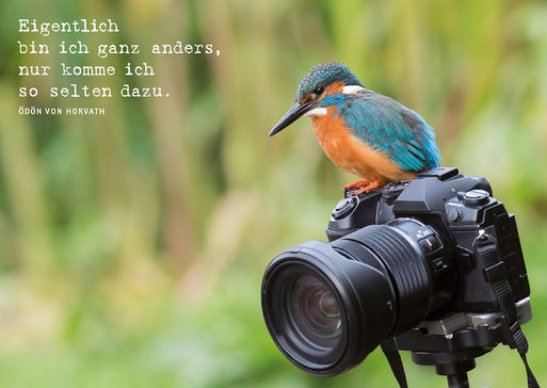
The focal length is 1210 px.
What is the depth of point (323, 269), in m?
0.66
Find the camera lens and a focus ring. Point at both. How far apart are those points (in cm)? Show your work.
Camera lens: at (350, 293), depth ≈ 65.9 cm
Focus ring: at (400, 270), depth ≈ 70.6 cm
Offset across the image ≈ 3.4 cm
Depth offset = 70.6 - 65.9 = 4.7 cm
Distance = √(offset across the image² + depth offset²) = √(3.4² + 4.7²) = 5.8 cm
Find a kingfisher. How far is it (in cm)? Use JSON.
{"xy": [363, 129], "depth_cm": 78.3}
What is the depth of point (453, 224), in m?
0.73
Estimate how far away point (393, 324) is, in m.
0.69
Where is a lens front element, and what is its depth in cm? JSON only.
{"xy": [314, 312], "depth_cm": 70.8}
